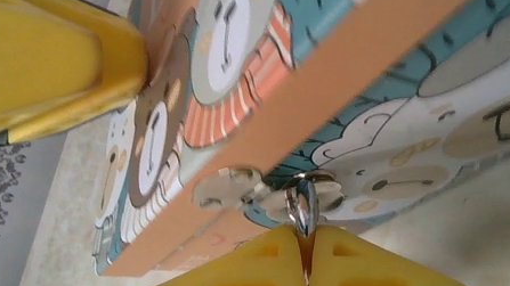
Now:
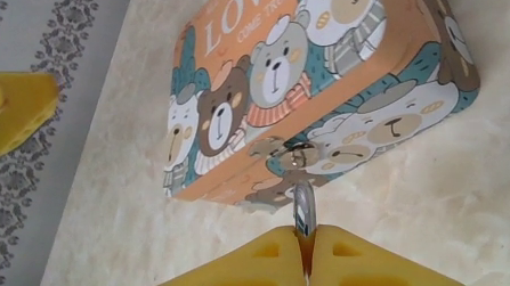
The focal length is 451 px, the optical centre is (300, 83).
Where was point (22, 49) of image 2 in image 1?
out of view
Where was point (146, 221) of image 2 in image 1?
hidden
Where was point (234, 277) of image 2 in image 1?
on the gripper
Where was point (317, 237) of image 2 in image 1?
on the gripper
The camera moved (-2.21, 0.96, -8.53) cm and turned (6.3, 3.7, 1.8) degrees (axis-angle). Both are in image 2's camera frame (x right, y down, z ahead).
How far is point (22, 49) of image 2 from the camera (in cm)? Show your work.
Same point in image 1: out of view, so can't triangulate
Estimated depth ≈ 74.6 cm
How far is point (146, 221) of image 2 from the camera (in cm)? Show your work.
Same point in image 1: hidden, so can't triangulate
Estimated depth ≈ 44.5 cm
